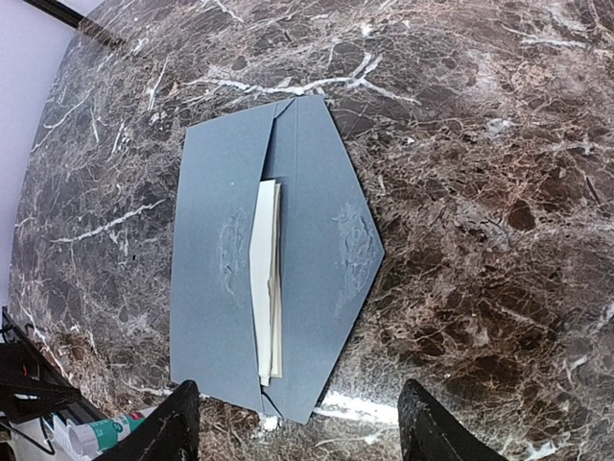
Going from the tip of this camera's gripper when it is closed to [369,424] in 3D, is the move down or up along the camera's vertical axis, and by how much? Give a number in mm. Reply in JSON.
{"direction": "down", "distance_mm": 63}

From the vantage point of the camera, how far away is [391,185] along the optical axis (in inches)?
7.35

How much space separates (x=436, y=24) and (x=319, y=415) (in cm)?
27.2

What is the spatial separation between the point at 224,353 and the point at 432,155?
0.19m

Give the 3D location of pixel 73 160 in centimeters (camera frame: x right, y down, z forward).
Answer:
(-32.6, -10.1, 39.4)

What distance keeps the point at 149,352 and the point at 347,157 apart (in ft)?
0.76

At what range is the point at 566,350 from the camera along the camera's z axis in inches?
4.98

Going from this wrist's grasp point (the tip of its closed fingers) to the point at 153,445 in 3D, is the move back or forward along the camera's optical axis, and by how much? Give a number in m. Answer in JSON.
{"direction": "back", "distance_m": 0.035}

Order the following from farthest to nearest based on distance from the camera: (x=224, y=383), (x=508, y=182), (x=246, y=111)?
(x=246, y=111) > (x=224, y=383) > (x=508, y=182)

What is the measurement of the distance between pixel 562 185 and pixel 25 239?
730 mm

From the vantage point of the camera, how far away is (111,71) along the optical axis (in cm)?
38.9

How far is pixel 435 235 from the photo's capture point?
171 millimetres

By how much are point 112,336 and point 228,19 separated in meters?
0.34

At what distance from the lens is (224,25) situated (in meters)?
0.28

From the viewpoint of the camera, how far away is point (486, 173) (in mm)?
162

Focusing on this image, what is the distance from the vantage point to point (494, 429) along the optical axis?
136mm

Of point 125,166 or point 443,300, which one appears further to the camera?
point 125,166

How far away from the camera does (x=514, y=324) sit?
0.14 metres

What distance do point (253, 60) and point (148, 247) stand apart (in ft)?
0.62

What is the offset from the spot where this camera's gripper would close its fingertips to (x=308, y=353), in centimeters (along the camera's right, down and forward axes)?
(0.6, 2.2, 9.5)

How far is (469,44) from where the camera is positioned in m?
0.17

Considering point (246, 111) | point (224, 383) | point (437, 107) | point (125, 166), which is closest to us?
point (437, 107)

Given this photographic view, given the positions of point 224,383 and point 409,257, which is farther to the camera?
point 224,383

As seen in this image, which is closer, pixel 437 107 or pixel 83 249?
pixel 437 107

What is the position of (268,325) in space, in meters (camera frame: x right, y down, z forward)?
(-0.019, 0.060, 0.204)

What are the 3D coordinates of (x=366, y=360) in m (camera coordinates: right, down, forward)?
(0.040, 0.075, 0.177)

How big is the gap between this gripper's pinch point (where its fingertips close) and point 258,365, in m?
0.12
